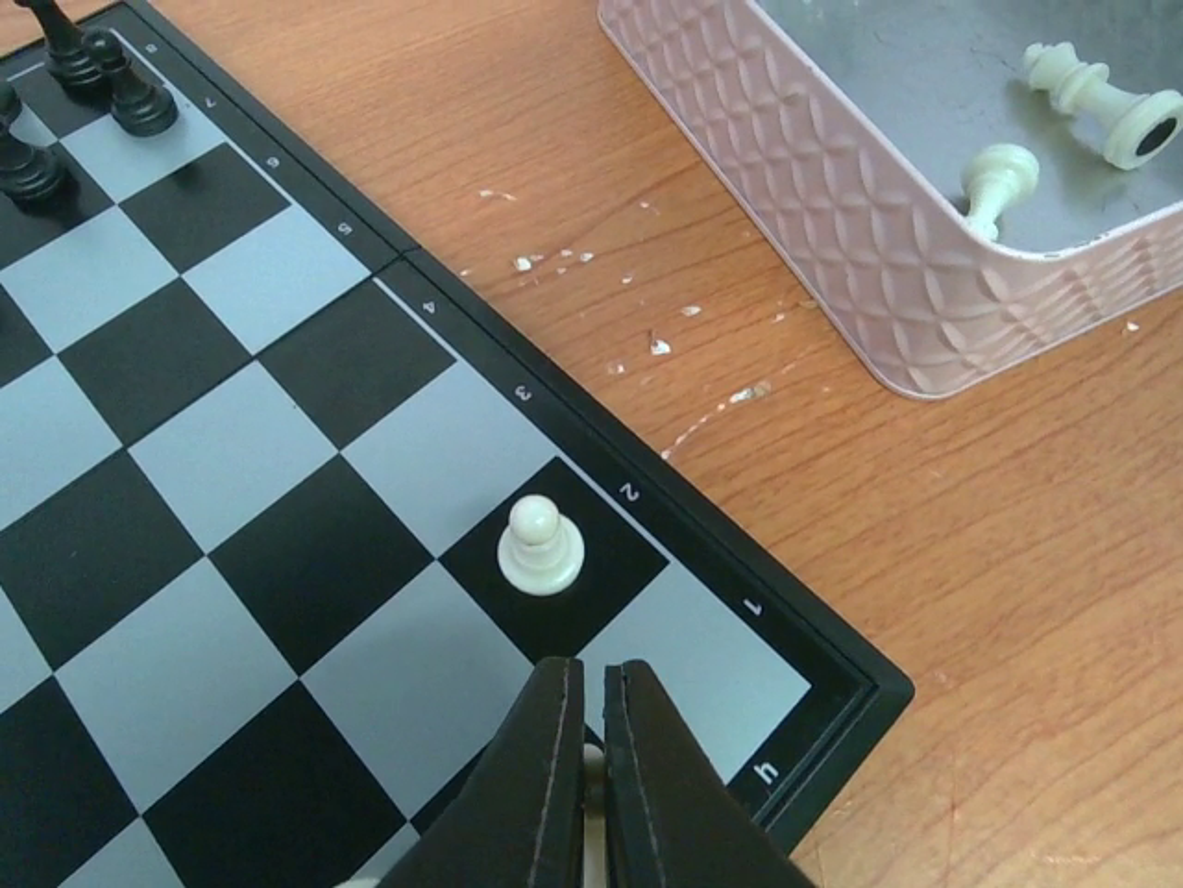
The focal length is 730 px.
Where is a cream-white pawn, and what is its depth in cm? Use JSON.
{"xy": [540, 550], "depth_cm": 12.6}
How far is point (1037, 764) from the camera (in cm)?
13.5
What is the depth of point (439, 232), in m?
0.194
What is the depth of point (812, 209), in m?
0.167
